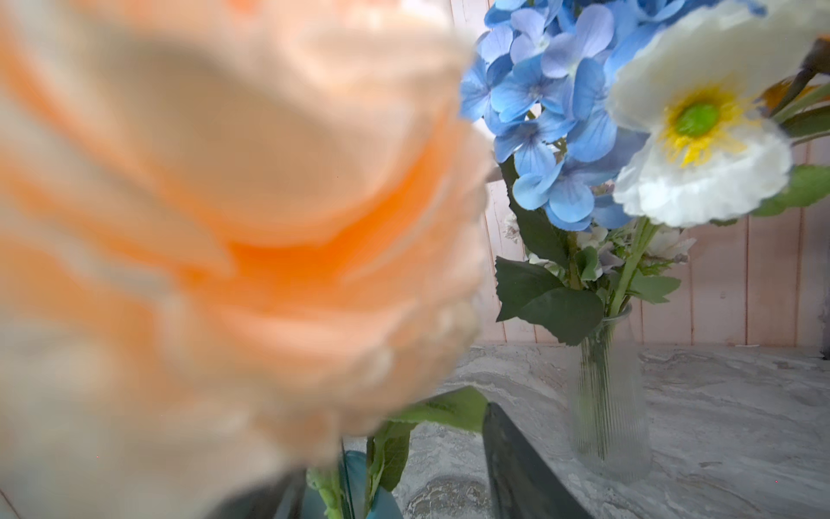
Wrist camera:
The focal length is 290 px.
the broad leaf located at (525,280) distance along gripper axis = 15.2 centimeters
fingertips to the vase located at (606,395) = 35.7 centimeters
the broad leaf located at (525,280) horizontal side vs hand = Right
